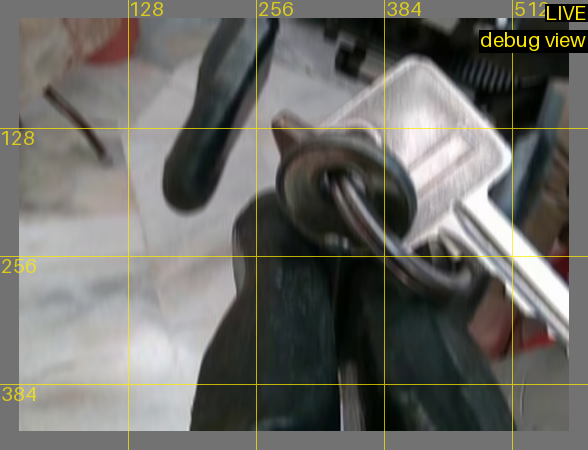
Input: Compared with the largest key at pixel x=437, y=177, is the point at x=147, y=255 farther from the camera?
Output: yes
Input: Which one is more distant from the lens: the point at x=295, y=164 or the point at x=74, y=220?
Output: the point at x=74, y=220
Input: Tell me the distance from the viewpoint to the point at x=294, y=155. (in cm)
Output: 7.6 cm
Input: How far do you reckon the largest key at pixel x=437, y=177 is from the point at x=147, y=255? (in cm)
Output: 105.2 cm
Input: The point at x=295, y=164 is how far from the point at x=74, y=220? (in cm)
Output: 116.2 cm
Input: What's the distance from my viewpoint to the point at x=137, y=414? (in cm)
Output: 89.7 cm
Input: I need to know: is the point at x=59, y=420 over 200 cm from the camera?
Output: no
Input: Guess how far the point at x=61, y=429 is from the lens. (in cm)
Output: 88.0 cm
